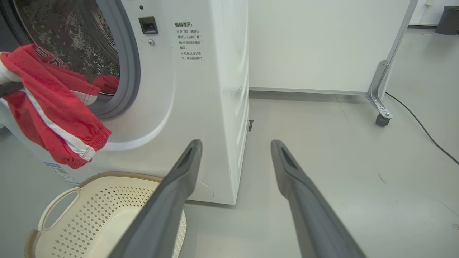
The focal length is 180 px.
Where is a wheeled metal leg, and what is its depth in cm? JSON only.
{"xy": [384, 115], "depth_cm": 71.7}
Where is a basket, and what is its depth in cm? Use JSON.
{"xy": [85, 233], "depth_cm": 43.7}
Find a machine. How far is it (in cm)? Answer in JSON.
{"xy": [168, 45], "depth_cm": 24.2}
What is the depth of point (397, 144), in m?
0.66
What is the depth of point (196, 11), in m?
0.20
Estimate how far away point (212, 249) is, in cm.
44.2
